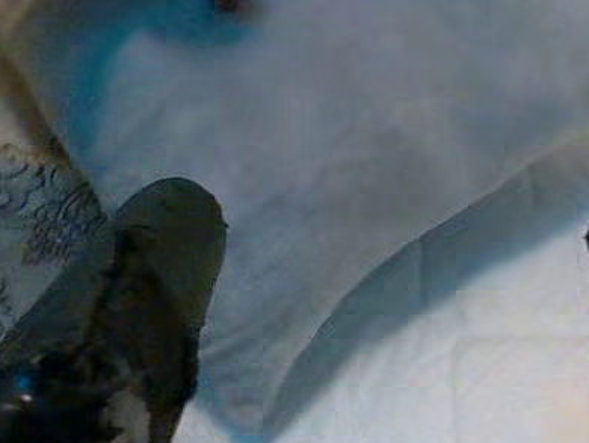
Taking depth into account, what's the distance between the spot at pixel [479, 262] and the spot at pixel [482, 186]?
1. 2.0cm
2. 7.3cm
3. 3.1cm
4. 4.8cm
2
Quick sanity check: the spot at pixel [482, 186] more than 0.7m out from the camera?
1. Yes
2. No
2
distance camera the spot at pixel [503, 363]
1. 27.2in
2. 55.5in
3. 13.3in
3
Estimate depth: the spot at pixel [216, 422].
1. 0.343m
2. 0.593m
1
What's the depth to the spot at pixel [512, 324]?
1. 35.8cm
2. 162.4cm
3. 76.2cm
1
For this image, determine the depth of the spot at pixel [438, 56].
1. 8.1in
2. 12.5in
2
